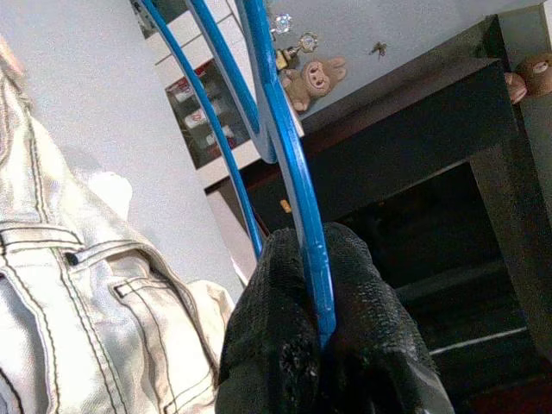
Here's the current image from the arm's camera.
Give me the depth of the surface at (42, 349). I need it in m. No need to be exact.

0.14 meters

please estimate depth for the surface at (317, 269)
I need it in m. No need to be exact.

0.06 meters

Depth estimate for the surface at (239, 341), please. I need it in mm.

60 millimeters

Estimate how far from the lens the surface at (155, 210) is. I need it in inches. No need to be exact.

17 inches

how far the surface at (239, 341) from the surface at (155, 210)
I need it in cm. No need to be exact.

41 centimeters

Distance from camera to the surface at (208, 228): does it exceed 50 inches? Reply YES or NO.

NO

